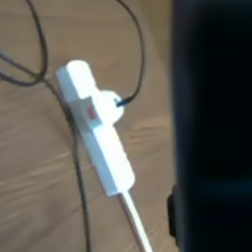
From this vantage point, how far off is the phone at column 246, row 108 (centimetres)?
4.8 centimetres, roughly.

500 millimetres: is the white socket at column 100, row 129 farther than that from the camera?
Yes

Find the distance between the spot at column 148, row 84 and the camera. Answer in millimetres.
Somewhere near 1049 millimetres.

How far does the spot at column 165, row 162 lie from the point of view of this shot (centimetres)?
99.6 centimetres.

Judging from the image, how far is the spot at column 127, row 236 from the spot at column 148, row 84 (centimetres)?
It's about 35.2 centimetres.

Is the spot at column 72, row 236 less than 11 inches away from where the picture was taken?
No

